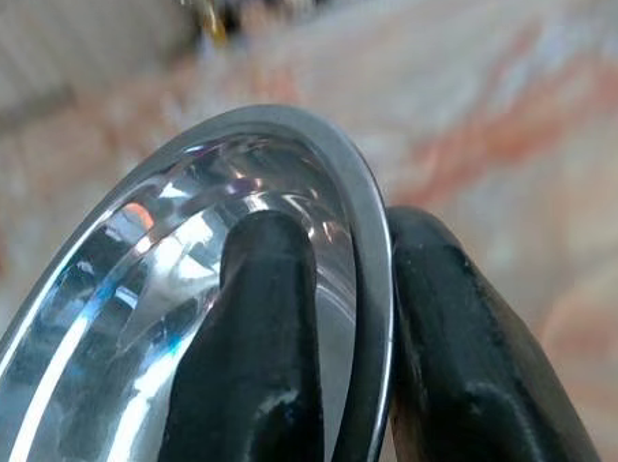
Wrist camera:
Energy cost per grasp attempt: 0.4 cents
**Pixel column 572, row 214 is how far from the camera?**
24.1 cm, roughly.

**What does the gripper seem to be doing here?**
Holding a metal dish by its rim

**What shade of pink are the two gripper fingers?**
They're black, not pink.

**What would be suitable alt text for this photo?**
Two dark gripper fingers pinch the rim of a shiny metal bowl above a blurry, reddish-patterned surface.

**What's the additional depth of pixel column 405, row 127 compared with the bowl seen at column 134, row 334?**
Pixel column 405, row 127 is farther by 20.5 cm.

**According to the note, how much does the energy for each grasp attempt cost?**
Each grasp attempt costs 0.4 cents in energy.

